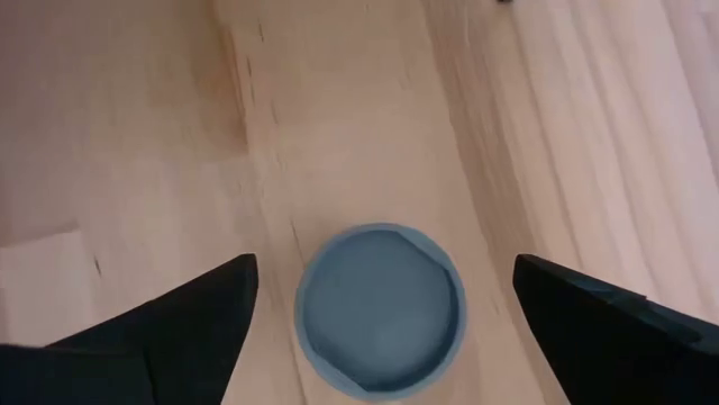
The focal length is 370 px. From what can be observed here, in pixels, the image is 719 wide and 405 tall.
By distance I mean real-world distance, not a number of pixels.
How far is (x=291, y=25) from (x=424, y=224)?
0.431 feet

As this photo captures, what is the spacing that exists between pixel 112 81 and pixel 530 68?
230 mm

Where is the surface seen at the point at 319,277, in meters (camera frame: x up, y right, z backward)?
(-0.026, -0.014, -0.134)

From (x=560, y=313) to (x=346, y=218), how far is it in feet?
0.396

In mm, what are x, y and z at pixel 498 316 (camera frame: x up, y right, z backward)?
(-59, 75, -193)

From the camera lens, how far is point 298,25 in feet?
0.658

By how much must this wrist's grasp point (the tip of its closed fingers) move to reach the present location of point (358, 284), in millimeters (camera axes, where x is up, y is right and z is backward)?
(-10, -10, -24)

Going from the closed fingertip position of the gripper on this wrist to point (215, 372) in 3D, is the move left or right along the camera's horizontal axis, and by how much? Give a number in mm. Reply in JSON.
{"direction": "left", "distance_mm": 42}

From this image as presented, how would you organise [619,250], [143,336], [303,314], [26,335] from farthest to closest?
[619,250]
[26,335]
[303,314]
[143,336]

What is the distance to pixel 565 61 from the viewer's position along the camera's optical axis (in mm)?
210

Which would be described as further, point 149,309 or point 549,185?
point 549,185

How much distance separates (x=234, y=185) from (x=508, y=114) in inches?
6.12

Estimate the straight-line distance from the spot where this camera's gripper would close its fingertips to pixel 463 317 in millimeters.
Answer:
45

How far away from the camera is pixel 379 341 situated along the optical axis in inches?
5.19

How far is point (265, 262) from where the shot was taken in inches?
7.38

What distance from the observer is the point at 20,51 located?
7.42 inches

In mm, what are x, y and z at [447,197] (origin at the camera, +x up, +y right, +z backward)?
(4, 49, -197)

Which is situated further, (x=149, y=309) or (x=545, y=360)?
(x=545, y=360)

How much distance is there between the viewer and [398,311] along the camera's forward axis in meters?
0.133

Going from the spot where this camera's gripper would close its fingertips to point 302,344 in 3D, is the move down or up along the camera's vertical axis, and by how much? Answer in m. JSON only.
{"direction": "down", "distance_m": 0.030}

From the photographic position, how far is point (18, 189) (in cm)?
18.2

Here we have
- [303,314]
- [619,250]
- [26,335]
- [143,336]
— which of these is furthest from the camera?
[619,250]

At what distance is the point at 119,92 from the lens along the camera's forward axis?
0.624 feet

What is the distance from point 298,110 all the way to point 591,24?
0.180 m

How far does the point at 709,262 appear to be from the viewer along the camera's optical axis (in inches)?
8.06

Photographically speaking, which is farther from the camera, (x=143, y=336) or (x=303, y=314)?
(x=303, y=314)

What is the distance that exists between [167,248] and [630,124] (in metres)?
0.265
